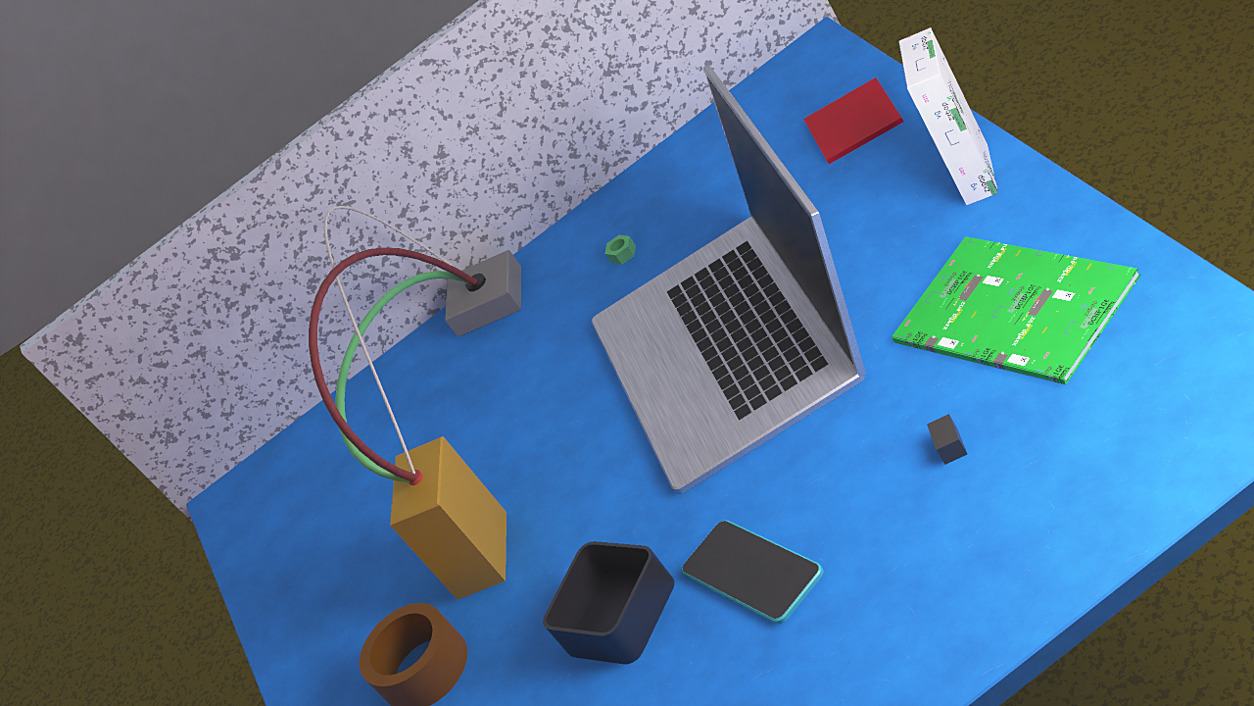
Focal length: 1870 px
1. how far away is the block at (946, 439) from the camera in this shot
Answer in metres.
about 1.79 m
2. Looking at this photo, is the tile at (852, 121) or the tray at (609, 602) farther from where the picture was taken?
the tile
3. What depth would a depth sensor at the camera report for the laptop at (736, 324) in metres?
about 2.08 m
